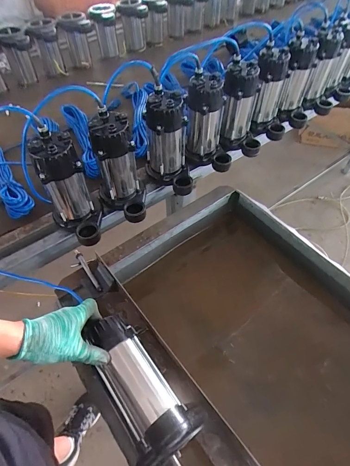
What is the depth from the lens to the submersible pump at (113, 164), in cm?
71.0
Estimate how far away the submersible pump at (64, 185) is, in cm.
66.4
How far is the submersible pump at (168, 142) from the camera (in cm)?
75.8
